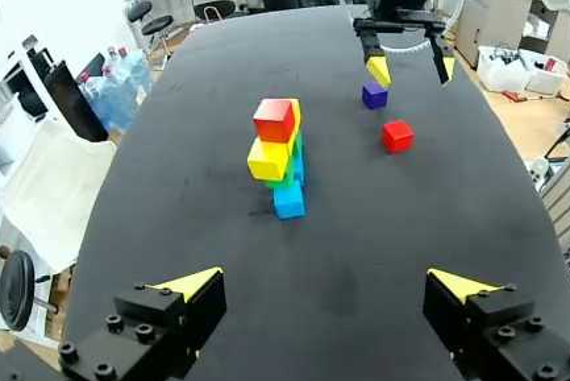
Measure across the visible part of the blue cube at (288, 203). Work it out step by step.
Physical size ~ 3.6 cm
Opposite edges: (286, 186), (291, 217)
Apparent size = sqrt((291 - 286)**2 + (217 - 186)**2) = 31 px
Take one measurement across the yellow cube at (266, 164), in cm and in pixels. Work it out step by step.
Physical size ~ 3.6 cm
Opposite edges: (263, 179), (271, 143)
Apparent size = sqrt((271 - 263)**2 + (179 - 143)**2) = 37 px
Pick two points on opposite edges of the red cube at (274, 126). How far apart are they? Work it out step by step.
Physical size ~ 4.1 cm
Opposite edges: (274, 99), (274, 141)
Apparent size = 141 - 99 = 42 px
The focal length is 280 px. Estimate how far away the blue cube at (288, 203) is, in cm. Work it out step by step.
Depth = focal length * physical size / apparent size = 280 * 3.6 / 31 = 32.5 cm
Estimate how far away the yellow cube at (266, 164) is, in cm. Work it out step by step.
Depth = focal length * physical size / apparent size = 280 * 3.6 / 37 = 27.2 cm
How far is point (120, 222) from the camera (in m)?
0.317
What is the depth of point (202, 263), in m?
0.283
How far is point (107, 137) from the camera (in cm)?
161.2
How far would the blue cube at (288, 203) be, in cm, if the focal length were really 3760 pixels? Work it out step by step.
Depth = focal length * physical size / apparent size = 3760 * 3.6 / 31 = 436.6 cm
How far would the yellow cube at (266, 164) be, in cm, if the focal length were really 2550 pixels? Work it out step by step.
Depth = focal length * physical size / apparent size = 2550 * 3.6 / 37 = 248.1 cm
